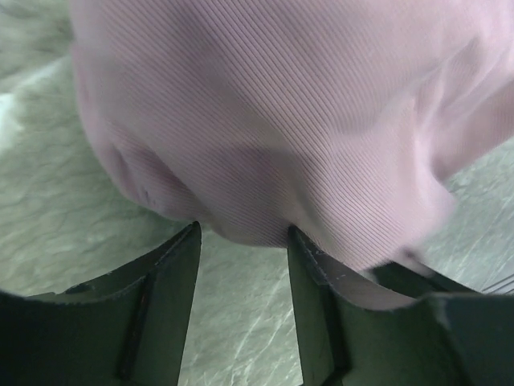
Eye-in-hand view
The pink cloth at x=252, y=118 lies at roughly 0.10 m from the camera.
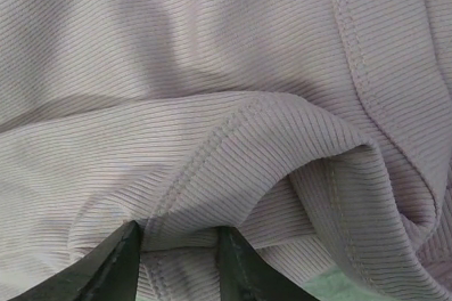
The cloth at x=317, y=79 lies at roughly 0.14 m from the camera.
